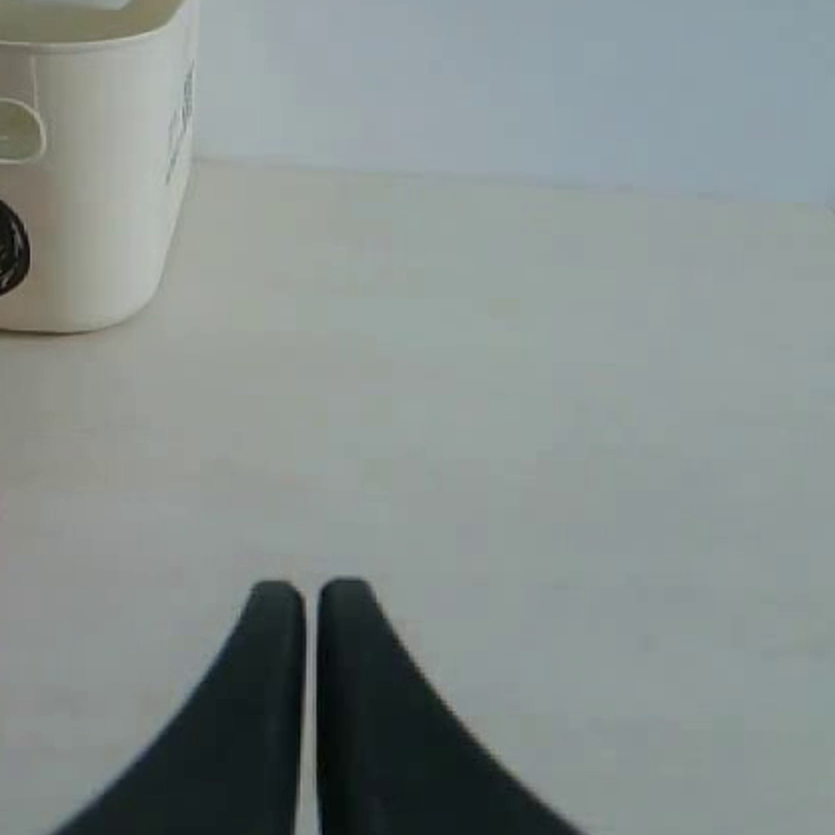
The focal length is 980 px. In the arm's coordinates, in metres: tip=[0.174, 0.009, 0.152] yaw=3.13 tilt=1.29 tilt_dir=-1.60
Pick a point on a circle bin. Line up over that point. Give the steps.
Circle bin: pixel (41, 61)
Spot straight below the gripper: below the picture
Error right in the picture ≈ -0.106 m
Error up in the picture ≈ 0.304 m
Picture right, in the arm's axes = (cos(yaw), sin(yaw)) = (cos(3.13), sin(3.13)) = (-1.000, 0.012)
Picture up, in the arm's axes = (-sin(yaw), cos(yaw)) = (-0.012, -1.000)
Move = error right × picture right + error up × picture up = -0.106 × (-1.000, 0.012) + 0.304 × (-0.012, -1.000) = (0.102, -0.305) m
Target = tip + move = (0.174, 0.009) + (0.102, -0.305) = (0.276, -0.296) m
Length of the move = √(0.102² + (-0.305)²) = 0.322 m
Lined up already (within 0.02 m)? 0.322 ≥ 0.02, so no
